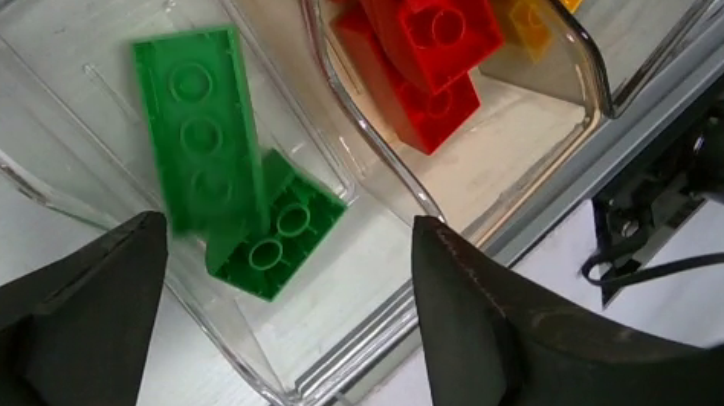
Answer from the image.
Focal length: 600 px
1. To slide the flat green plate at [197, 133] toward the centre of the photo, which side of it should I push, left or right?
left
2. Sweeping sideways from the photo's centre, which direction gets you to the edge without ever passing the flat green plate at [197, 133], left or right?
right
